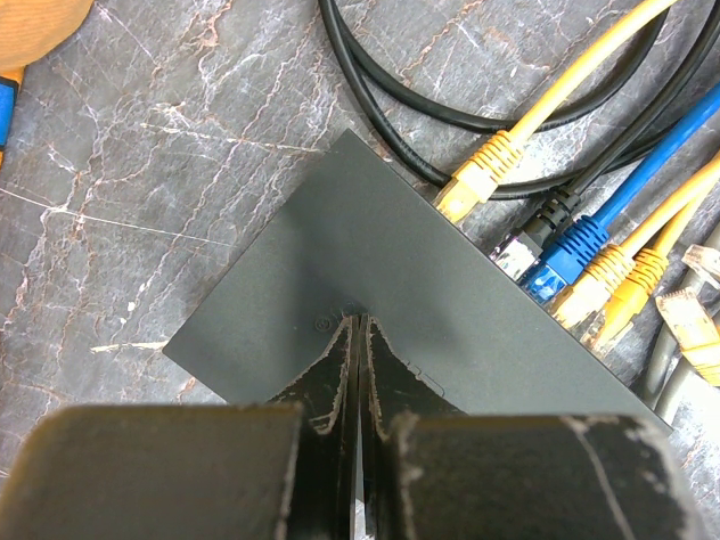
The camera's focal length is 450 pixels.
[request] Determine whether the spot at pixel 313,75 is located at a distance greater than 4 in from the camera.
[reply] yep
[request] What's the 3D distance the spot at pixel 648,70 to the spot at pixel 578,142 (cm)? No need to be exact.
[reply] Estimated: 3 cm.
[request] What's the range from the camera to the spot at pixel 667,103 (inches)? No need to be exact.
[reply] Depth: 6 in.
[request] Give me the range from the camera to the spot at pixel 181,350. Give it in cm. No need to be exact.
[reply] 15 cm, roughly.
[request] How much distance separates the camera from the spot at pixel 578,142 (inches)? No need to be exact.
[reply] That's 6 in.
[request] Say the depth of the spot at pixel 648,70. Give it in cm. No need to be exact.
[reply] 15 cm.
